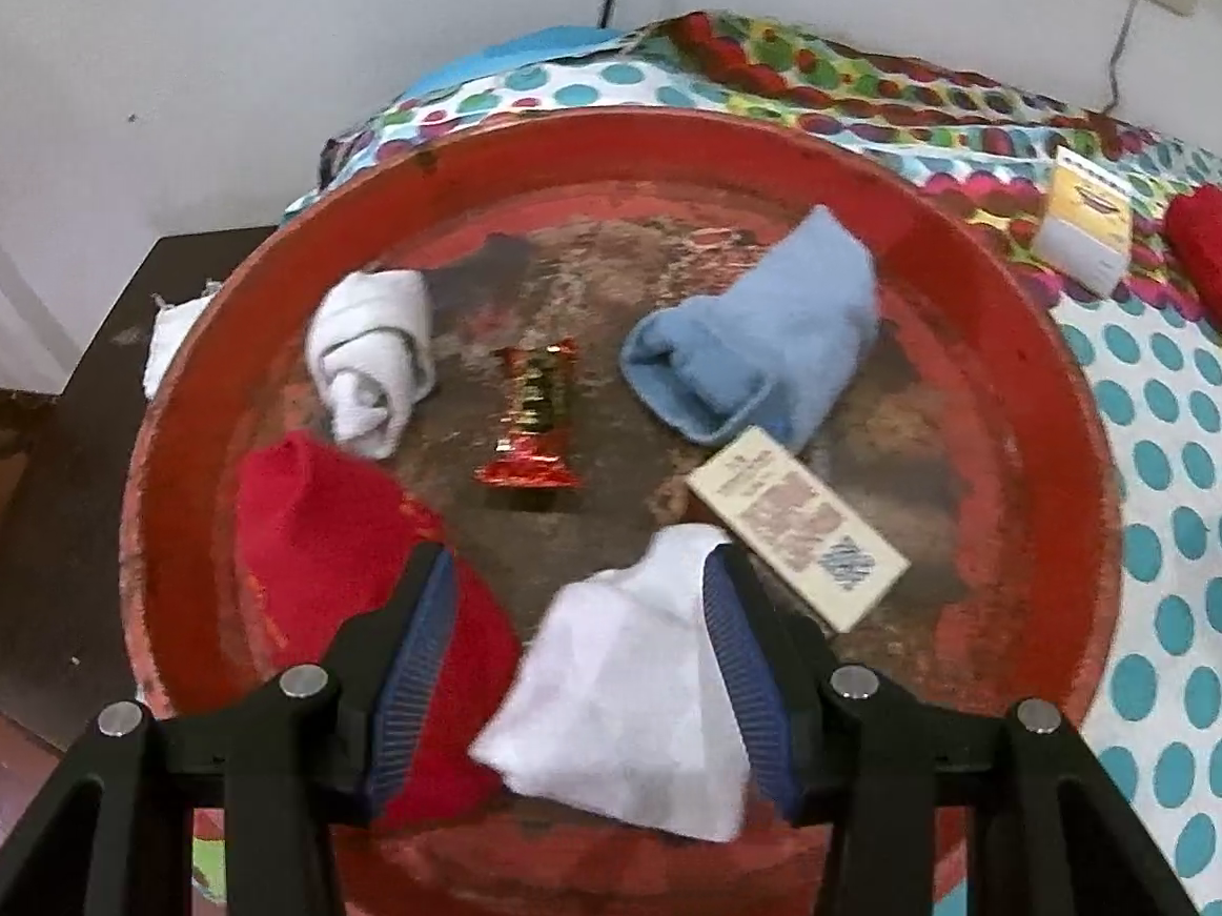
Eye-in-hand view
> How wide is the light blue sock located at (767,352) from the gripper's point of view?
About 54 mm
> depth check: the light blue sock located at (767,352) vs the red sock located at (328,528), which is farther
The light blue sock
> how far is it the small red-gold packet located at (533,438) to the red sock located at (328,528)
About 73 mm
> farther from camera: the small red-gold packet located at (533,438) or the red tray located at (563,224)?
The red tray
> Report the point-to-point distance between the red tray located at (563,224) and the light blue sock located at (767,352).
About 130 mm
